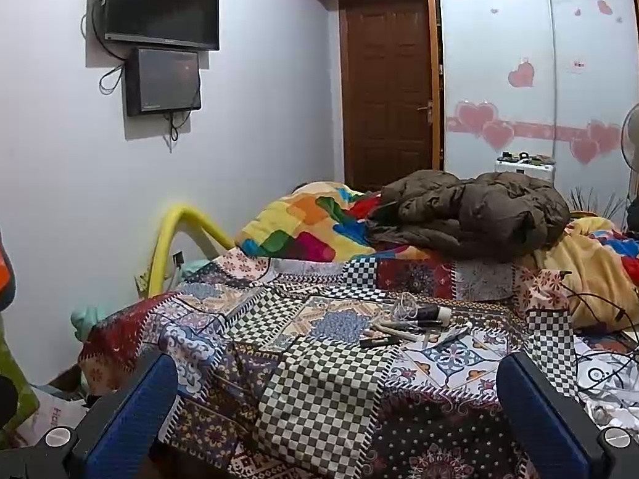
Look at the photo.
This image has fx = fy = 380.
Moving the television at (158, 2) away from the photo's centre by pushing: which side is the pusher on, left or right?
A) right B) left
A) right
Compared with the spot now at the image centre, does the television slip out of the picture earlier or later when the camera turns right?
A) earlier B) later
A) earlier
